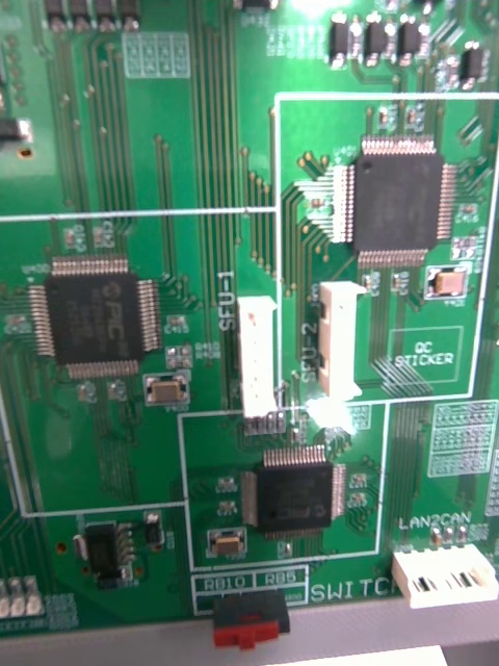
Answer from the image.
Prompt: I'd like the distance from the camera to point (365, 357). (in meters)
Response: The depth is 0.050 meters.

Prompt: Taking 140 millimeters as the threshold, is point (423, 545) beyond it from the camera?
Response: Nope.

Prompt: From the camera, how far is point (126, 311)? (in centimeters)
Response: Depth: 4.5 centimeters.

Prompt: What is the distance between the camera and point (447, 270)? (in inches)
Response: Approximately 1.9 inches.

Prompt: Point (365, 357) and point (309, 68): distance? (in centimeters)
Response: It's about 3.2 centimeters.

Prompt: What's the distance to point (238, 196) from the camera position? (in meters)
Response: It's roughly 0.044 meters from the lens.

